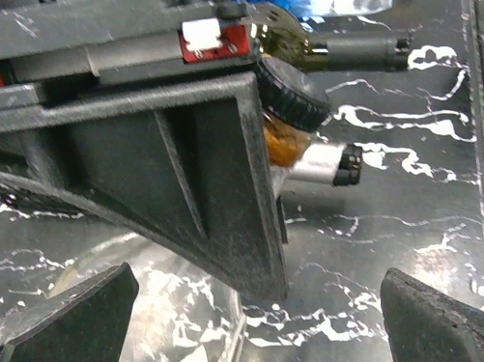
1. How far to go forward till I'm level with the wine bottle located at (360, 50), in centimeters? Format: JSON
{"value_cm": 20.8}
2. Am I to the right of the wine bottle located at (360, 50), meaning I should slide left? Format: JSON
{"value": false}
